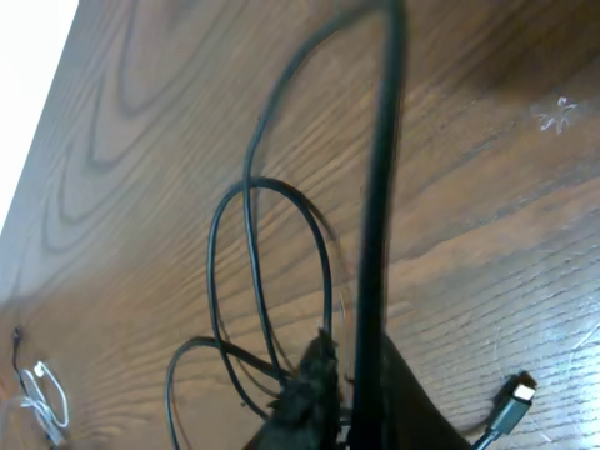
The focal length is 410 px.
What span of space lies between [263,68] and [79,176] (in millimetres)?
289

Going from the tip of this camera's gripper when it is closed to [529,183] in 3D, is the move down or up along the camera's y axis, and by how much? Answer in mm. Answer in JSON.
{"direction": "up", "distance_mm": 52}

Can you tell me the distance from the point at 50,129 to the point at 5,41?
10.4cm

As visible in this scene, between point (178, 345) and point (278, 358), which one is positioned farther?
point (178, 345)

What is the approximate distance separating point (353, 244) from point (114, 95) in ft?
0.861

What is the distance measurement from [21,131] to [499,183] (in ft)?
1.708

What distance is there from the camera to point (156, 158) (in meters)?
0.338

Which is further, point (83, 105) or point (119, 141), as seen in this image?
point (83, 105)

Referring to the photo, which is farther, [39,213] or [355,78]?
[39,213]

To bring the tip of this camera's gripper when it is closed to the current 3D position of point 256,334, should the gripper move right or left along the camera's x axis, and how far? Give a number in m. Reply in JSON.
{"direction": "left", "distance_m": 0.039}

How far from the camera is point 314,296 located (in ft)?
0.832

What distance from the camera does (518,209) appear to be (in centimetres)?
16.5

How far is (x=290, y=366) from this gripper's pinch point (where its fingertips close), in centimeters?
19.9

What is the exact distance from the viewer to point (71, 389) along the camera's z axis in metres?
0.596

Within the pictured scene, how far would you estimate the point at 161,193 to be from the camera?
344mm

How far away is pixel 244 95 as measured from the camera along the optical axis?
259mm

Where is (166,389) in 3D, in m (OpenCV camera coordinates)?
(-0.129, 0.160, 0.407)

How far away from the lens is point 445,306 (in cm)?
19.6

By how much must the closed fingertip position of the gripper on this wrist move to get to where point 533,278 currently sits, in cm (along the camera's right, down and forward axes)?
(9.2, -1.1, 7.2)

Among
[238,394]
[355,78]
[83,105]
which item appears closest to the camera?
[355,78]

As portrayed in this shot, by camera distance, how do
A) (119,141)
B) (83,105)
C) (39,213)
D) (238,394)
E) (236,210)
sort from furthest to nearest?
1. (39,213)
2. (83,105)
3. (119,141)
4. (238,394)
5. (236,210)

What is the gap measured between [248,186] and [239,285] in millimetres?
75

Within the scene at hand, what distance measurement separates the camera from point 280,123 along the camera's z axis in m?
0.244

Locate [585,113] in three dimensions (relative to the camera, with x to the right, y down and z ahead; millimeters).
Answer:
(108, -42, 142)

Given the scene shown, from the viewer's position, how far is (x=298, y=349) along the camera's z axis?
0.898 feet

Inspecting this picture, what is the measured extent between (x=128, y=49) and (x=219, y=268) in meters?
0.190

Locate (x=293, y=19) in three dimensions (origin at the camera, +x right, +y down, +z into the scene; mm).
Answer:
(-3, -113, 223)
